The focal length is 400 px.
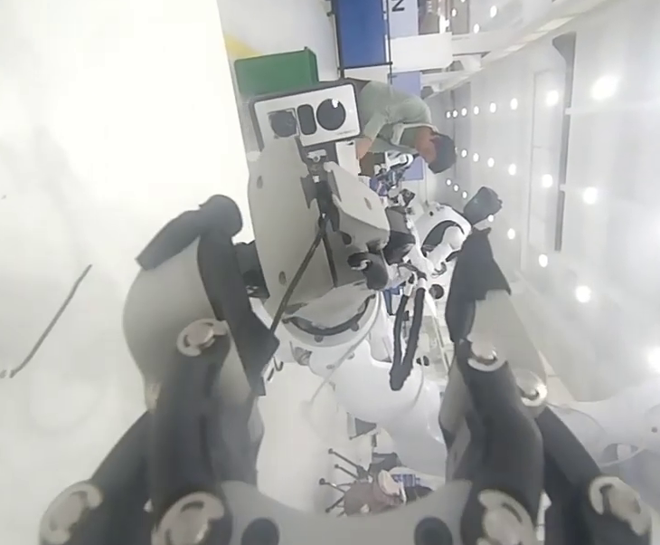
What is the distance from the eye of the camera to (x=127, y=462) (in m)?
0.08

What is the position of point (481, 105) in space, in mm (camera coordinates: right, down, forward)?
(2258, -2472, 5661)

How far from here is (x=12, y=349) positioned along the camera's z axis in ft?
0.85

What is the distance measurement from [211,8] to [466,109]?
598.2 centimetres

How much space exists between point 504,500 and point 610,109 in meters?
5.63

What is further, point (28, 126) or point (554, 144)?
point (554, 144)

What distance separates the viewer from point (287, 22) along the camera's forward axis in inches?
141.10

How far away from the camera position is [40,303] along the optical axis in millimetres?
279

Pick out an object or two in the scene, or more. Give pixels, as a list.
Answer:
- zip tie (297, 282)

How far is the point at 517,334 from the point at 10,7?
1.156 ft

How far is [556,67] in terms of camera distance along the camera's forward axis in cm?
504.3

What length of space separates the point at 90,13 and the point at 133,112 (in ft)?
0.27

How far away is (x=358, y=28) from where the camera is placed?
5.13 meters

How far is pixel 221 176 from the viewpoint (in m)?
0.56

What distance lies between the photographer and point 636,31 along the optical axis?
12.720ft

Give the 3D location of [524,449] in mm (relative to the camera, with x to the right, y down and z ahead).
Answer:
(36, 32, 73)

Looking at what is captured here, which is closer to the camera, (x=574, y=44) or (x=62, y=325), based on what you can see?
(x=62, y=325)

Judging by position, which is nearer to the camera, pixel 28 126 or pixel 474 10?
pixel 28 126
